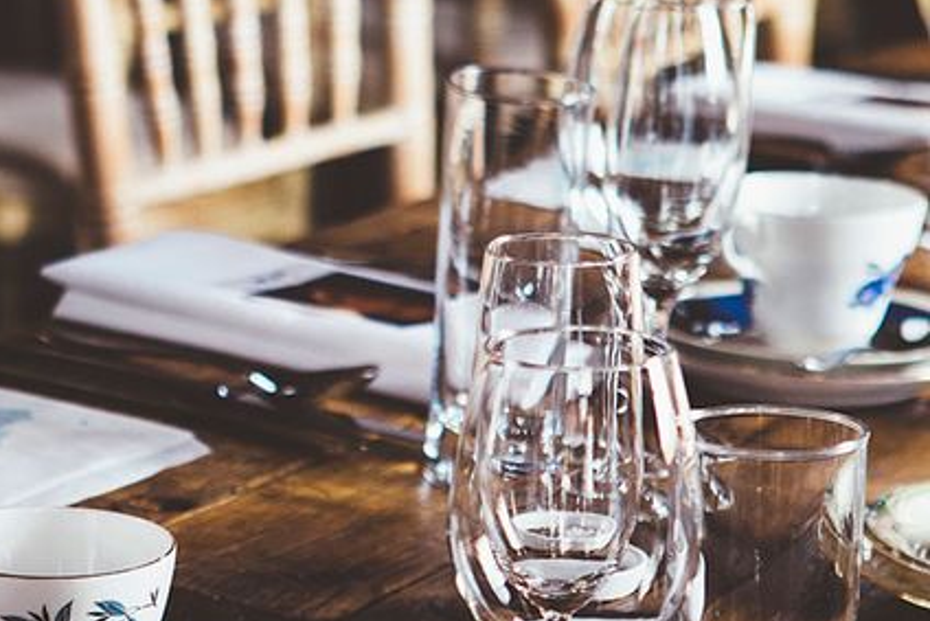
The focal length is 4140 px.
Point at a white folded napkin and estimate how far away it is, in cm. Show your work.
Pixel: (240, 308)
Edges: (47, 268), (428, 352)
Apparent size = √((428 - 47)² + (352 - 268)²) = 390 px
Actual size ≈ 16.9 cm
Depth = focal length × actual size / apparent size = 4140 × 16.9 / 390 = 179.4 cm
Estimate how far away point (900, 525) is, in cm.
153.0
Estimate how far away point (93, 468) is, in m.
1.638
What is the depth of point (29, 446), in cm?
166.2
